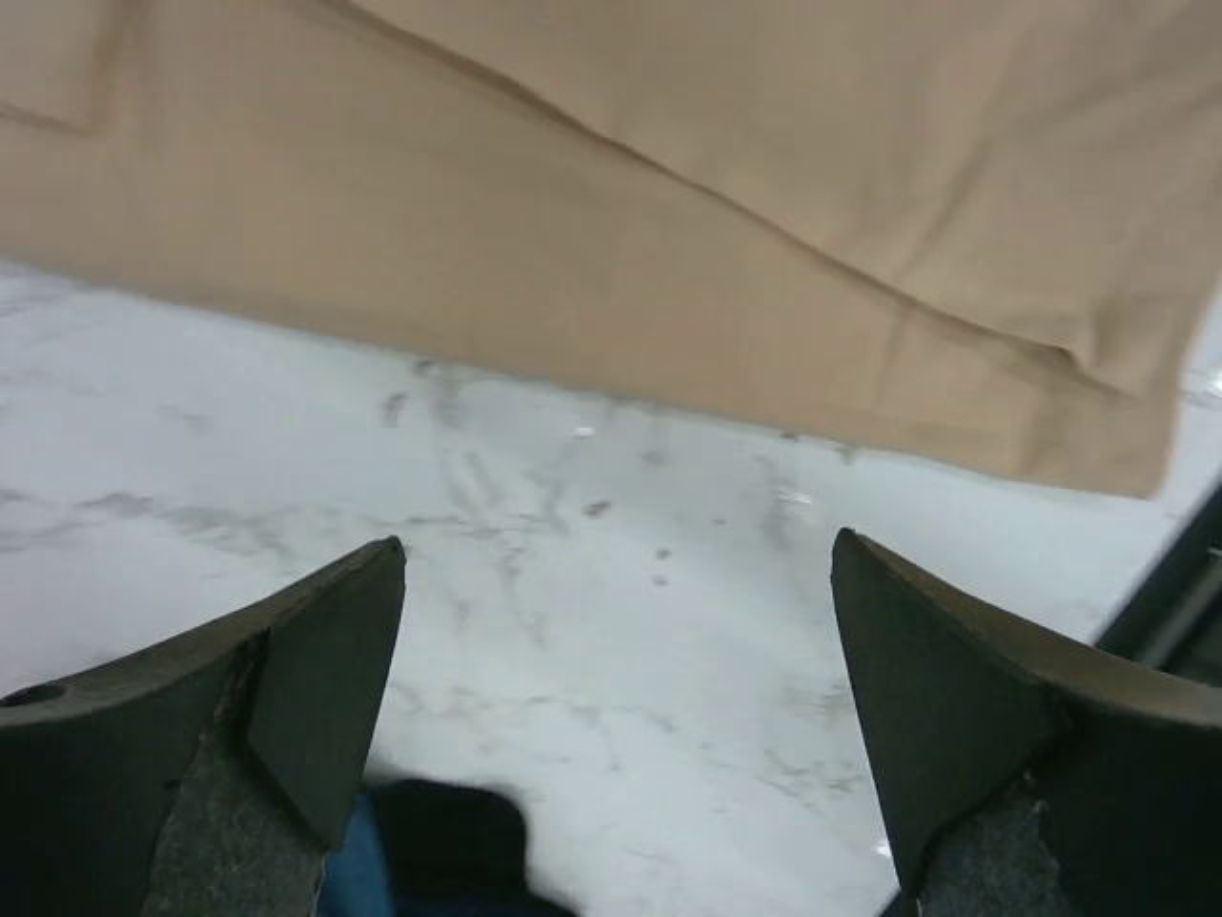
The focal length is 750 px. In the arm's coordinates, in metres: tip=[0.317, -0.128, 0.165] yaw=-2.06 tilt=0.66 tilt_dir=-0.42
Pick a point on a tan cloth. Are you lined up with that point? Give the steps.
Tan cloth: pixel (850, 220)
Spot straight below the gripper: (640, 422)
Gap right in the image ~ 0.078 m
Gap up in the image ~ 0.077 m
Image right, in the arm's axes = (cos(yaw), sin(yaw)) = (cos(-2.06), sin(-2.06)) = (-0.470, -0.883)
Image up, in the arm's axes = (-sin(yaw), cos(yaw)) = (0.883, -0.470)
Move = gap right * image right + gap up * image up = 0.078 * (-0.470, -0.883) + 0.077 * (0.883, -0.470) = (0.031, -0.105) m
Target = tip + move = (0.317, -0.128) + (0.031, -0.105) = (0.348, -0.233) m
Length of the move = sqrt(0.031**2 + (-0.105)**2) = 0.109 m
Lined up (within 0.02 m)? 0.109 >= 0.02, so no
